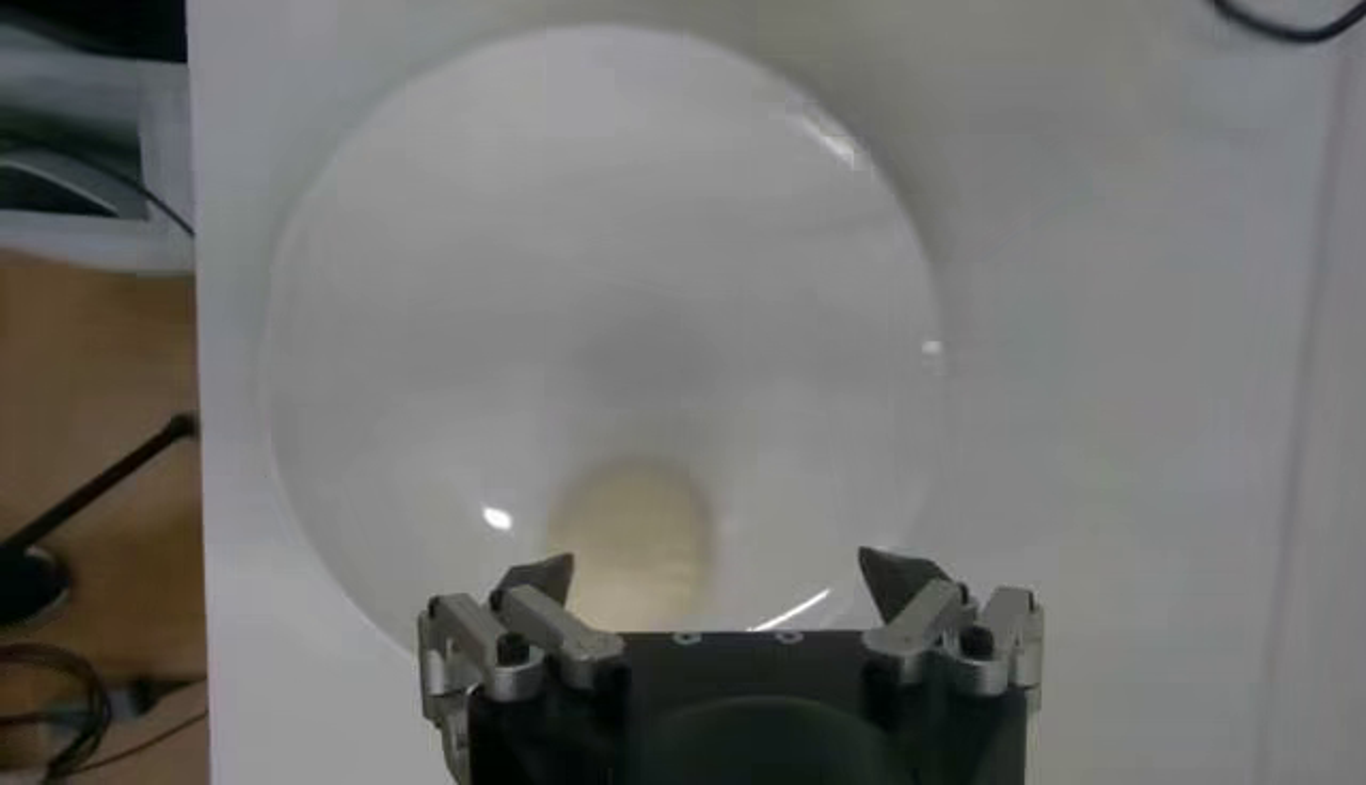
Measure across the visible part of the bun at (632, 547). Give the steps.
True size ≈ 8.0 cm
Edge pixels: (549, 547), (709, 547)
Size in the image = 709 - 549 = 160 px
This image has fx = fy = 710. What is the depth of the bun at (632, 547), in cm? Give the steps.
Depth = focal length · true size / size in the image = 710 · 8.0 / 160 = 35.5 cm
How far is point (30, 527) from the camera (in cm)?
80.2
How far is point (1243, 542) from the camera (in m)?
0.409
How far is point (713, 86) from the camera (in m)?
0.320
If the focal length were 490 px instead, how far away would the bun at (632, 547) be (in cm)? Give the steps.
Depth = focal length · true size / size in the image = 490 · 8.0 / 160 = 24.5 cm
